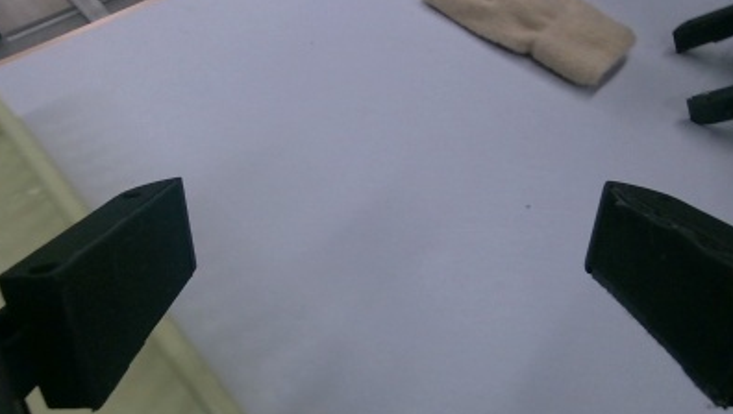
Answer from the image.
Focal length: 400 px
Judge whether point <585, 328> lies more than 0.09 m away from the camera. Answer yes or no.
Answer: yes
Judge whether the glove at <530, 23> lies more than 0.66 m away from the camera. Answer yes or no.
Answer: no
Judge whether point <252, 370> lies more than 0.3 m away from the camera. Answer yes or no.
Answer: no
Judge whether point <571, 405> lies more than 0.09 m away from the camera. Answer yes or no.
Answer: yes
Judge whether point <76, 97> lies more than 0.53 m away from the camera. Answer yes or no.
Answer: no
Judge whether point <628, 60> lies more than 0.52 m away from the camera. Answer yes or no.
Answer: no
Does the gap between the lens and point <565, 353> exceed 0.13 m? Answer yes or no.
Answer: yes
